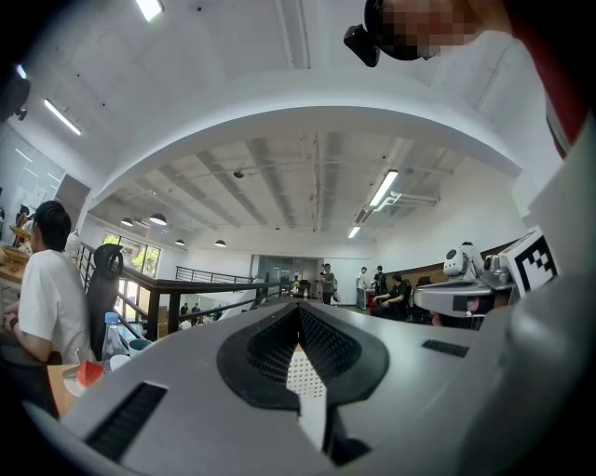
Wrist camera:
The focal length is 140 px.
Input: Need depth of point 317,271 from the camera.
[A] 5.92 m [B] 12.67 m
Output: A
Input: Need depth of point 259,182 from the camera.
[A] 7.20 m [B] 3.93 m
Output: B
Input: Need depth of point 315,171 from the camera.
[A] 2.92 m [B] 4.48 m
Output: A
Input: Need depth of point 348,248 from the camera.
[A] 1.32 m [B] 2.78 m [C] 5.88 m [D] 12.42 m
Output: C
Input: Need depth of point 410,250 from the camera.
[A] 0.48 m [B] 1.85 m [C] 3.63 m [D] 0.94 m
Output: C
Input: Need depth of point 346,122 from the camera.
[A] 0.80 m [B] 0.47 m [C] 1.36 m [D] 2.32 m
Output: A
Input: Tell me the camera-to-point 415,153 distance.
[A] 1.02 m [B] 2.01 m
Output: B
